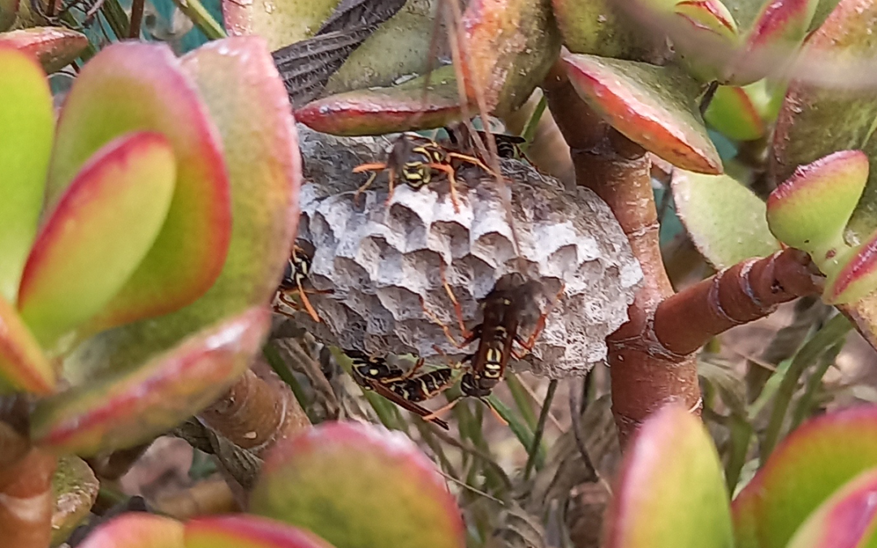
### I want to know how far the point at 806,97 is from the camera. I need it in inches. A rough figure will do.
8 in

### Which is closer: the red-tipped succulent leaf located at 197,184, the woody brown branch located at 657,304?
The red-tipped succulent leaf

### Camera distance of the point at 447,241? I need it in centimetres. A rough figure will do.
21 cm

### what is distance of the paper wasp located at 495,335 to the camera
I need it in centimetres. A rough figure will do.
21 cm

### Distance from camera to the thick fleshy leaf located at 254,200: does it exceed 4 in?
Yes

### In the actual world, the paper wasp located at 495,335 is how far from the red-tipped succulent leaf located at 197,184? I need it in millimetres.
74 mm

